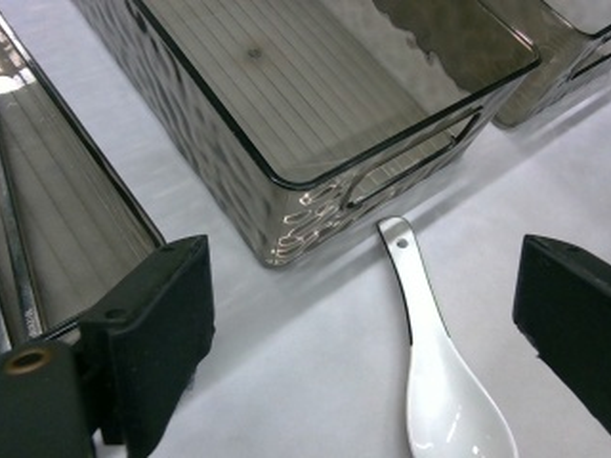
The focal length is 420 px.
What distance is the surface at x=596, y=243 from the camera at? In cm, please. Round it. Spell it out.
twenty-four centimetres

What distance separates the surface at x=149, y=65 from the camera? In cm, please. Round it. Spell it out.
nineteen centimetres

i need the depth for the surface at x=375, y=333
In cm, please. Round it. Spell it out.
twenty centimetres

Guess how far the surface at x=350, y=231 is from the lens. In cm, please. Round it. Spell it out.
twenty-two centimetres

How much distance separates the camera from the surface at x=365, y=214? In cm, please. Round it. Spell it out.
twenty-two centimetres

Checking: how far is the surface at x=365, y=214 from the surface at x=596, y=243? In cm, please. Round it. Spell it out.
fifteen centimetres

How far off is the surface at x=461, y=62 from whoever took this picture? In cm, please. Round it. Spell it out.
twenty-three centimetres

